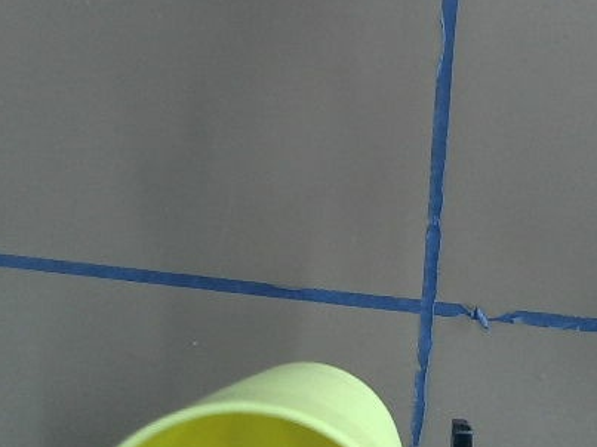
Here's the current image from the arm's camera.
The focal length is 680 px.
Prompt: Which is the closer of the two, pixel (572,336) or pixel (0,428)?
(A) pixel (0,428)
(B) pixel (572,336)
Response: B

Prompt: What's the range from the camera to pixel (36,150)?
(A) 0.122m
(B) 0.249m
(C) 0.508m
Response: C

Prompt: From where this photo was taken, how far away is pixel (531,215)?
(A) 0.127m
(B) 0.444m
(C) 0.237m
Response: B

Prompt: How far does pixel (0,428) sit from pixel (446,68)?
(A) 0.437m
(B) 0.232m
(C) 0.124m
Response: A

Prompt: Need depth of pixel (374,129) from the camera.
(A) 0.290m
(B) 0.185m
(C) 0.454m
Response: C

